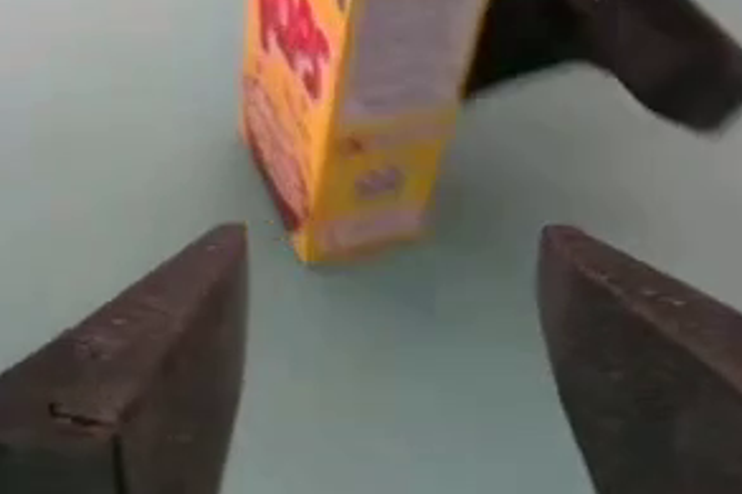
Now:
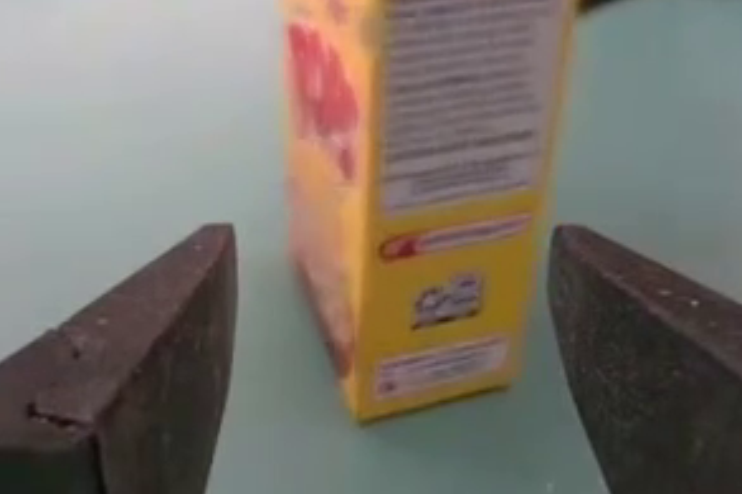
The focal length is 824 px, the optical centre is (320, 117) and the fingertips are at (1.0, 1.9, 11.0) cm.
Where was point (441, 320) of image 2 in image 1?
[375, 195]
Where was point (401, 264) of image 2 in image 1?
[351, 159]
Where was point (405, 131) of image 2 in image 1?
[363, 71]
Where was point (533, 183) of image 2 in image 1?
[449, 102]
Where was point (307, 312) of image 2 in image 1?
[258, 176]
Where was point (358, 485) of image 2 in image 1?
[315, 327]
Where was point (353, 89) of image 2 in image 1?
[325, 36]
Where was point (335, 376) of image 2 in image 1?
[285, 229]
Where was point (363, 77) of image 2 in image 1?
[337, 33]
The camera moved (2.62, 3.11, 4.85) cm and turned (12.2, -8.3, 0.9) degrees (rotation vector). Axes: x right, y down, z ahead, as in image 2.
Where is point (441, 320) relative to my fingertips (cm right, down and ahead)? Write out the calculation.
Match in image 1: (375, 195)
Lens distortion: small
With the camera's turn undone = (375, 195) rotated by (-12.2, 8.3, -0.9) degrees = (505, 381)
Shift in x = 505 - 441 = 64 px
Pixels from centre = 505 - 320 = 185 px
Depth = (focal length * move right - pixels from centre * move ahead) / shift = (824 * 2.62 - 185 * 4.85) / 64 = (2158.88 - 897.25) / 64 = 1261.63 / 64 = 19.7 cm
Right of the camera = (x - centre x) * depth / focal length = (441 - 320) * 19.7 / 824 = 2.9 cm
Down from the camera = (y - centre y) * depth / focal length = (320 - 117) * 19.7 / 824 = 4.9 cm
From the fingertips = (right, down, depth) - fingertips = (2.9, 4.9, 19.7) - (1.0, 1.9, 11.0) = (1.9, 3.0, 8.7) cm
If I closed now, would that point be between the fingertips? no
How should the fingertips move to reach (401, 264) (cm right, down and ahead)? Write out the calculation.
Match in image 1: (351, 159)
Lens distortion: small
With the camera's turn undone = (351, 159) rotated by (-12.2, 8.3, -0.9) degrees = (478, 341)
Shift in x = 478 - 401 = 77 px
Pixels from centre = 478 - 320 = 158 px
Depth = (focal length * move right - pixels from centre * move ahead) / shift = (824 * 2.62 - 158 * 4.85) / 77 = (2158.88 - 766.3) / 77 = 1392.58 / 77 = 18.1 cm
Right of the camera = (x - centre x) * depth / focal length = (401 - 320) * 18.1 / 824 = 1.8 cm
Down from the camera = (y - centre y) * depth / focal length = (264 - 117) * 18.1 / 824 = 3.2 cm
From the fingertips = (right, down, depth) - fingertips = (1.8, 3.2, 18.1) - (1.0, 1.9, 11.0) = (0.8, 1.3, 7.1) cm
If I closed now, would that point be between the fingertips? no
